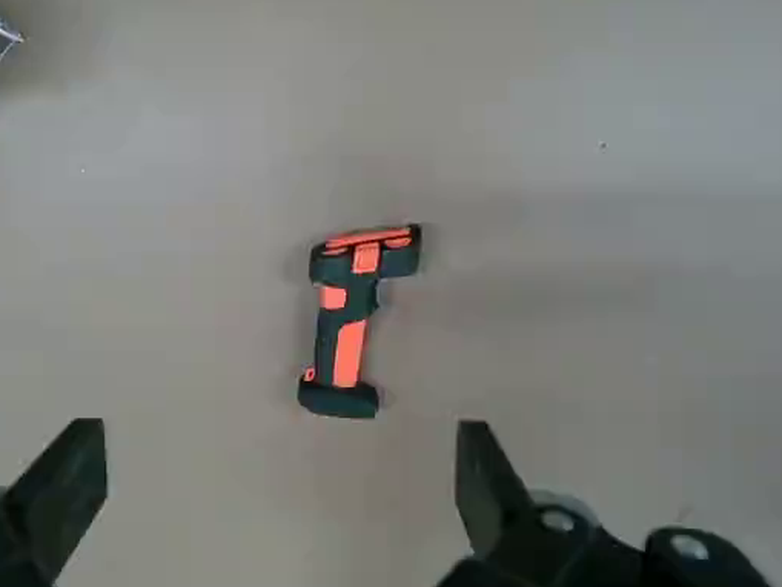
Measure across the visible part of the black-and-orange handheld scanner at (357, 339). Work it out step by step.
Real size: about 18.1 cm
Edges: (350, 416), (367, 231)
Apparent size = sqrt((367 - 350)^2 + (416 - 231)^2) = 186 px
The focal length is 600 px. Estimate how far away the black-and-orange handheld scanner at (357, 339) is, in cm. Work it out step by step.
Depth = focal length * real size / apparent size = 600 * 18.1 / 186 = 58.4 cm
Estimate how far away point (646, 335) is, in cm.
59.3
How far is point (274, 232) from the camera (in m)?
0.59
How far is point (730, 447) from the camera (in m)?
0.60
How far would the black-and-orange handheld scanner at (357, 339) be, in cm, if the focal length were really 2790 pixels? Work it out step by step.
Depth = focal length * real size / apparent size = 2790 * 18.1 / 186 = 271.5 cm
